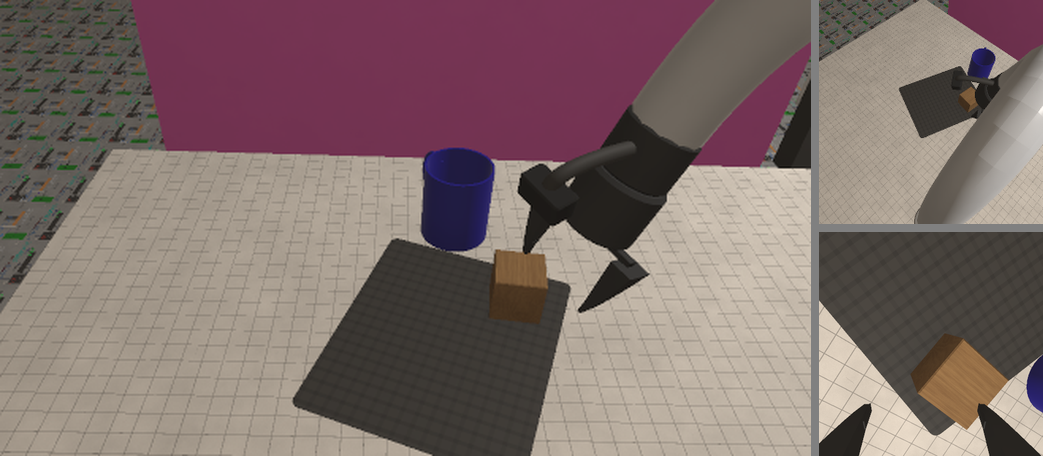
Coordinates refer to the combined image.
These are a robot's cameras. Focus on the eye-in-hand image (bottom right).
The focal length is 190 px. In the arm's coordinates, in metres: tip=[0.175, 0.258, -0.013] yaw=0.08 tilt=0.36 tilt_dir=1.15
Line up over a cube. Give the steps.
Cube: pixel (957, 379)
Going straight down, the gripper lands at: (915, 384)
Error right in the image: about 0.026 m
Error up in the image: about 0.021 m
Image right, in the arm's axes = (cos(yaw), sin(yaw)) = (cos(0.08), sin(0.08)) = (0.997, 0.080)
Image up, in the arm's axes = (-sin(yaw), cos(yaw)) = (-0.080, 0.997)
Move = error right * image right + error up * image up = 0.026 * (0.997, 0.080) + 0.021 * (-0.080, 0.997) = (0.024, 0.023) m
Goal = tip + move = (0.175, 0.258) + (0.024, 0.023) = (0.199, 0.281) m
Distance to move = sqrt(0.024^2 + 0.023^2) = 0.033 m
Lined up already (within 0.02 m)? 0.033 >= 0.02, so no
